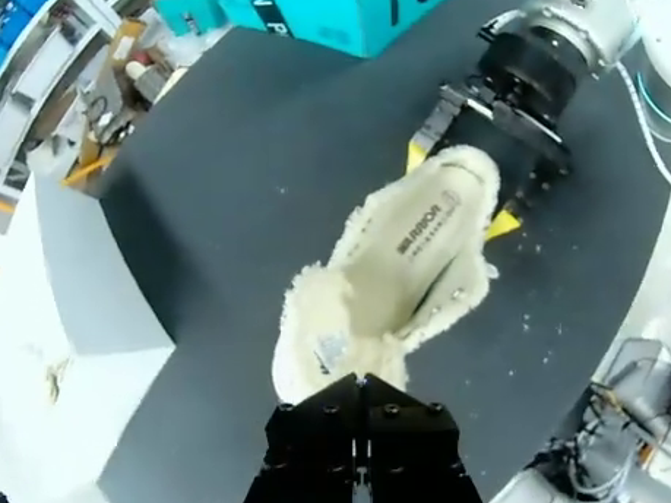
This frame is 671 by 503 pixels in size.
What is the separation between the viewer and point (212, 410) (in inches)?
11.05

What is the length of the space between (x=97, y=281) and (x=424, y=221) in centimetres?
33.9

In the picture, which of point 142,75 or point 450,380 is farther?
point 142,75

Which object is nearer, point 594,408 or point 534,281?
point 534,281

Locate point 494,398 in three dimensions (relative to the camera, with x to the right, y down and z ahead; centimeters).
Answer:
(14.2, 13.2, 22.9)

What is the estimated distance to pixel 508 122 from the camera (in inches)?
8.08

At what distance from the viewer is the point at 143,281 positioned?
329 mm

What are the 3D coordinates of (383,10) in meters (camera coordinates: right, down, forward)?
(0.047, -0.272, 0.267)

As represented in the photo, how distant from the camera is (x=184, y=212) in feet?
1.09

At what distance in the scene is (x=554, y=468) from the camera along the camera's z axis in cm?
63.2

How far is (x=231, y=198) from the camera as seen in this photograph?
321 mm

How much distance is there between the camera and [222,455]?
26.8cm

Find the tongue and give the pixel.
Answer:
(323,348)

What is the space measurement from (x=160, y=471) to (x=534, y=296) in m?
0.49

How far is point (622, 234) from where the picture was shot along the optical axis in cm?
22.6

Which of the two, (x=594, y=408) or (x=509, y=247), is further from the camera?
(x=594, y=408)

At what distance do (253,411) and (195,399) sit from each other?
0.245ft

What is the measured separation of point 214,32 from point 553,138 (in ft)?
5.47
